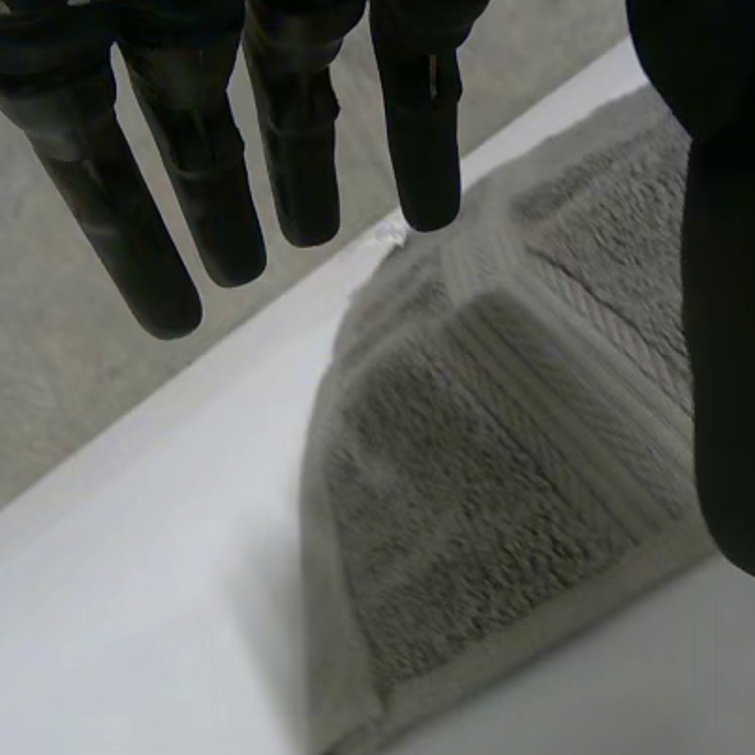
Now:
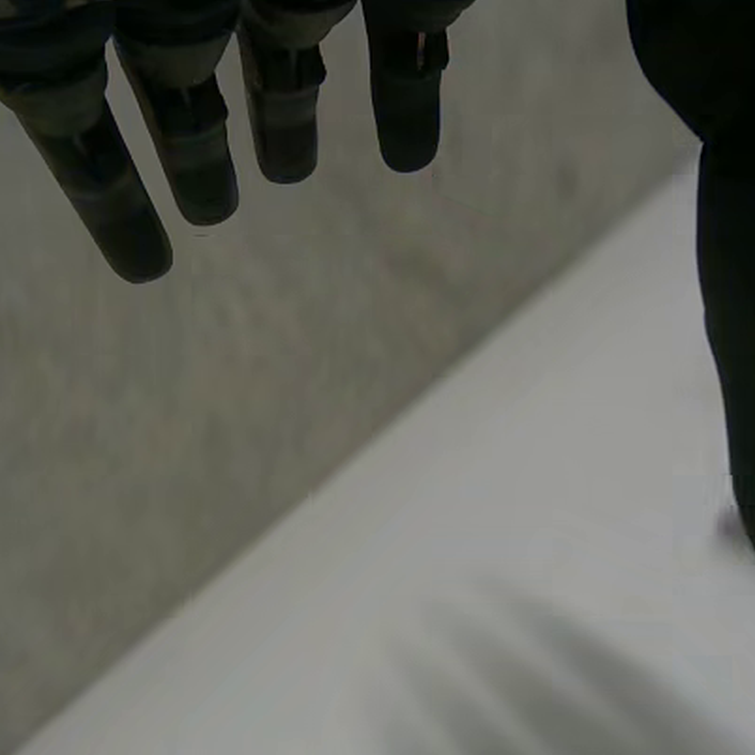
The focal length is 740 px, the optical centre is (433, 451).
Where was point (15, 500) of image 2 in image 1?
out of view
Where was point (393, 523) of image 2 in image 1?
[342, 318]
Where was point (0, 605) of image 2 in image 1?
out of view
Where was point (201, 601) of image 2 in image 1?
[105, 437]
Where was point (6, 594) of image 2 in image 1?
out of view
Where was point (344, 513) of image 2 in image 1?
[282, 328]
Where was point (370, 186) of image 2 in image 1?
out of view
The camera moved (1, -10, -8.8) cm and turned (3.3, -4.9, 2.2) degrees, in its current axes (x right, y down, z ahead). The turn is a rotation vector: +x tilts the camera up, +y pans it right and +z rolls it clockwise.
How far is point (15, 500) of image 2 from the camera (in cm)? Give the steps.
Match in image 1: out of view, so can't triangulate
Depth ≈ 59.4 cm
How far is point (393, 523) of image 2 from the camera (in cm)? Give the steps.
Match in image 1: (342, 318)
Lens distortion: small
Without the rotation = (342, 318) rotated by (-3.3, 4.9, -2.2) degrees = (402, 365)
Parallax in y = 365 - 523 = -158 px
Pixels from centre = 365 - 451 = -86 px
Depth = (focal length * move down - pixels from centre * move ahead) / parallax = (740 * (-10) - (-86) * (-8.8)) / (-158) = (-7400 - 756.8) / (-158) = -8156.8 / (-158) = 51.6 cm
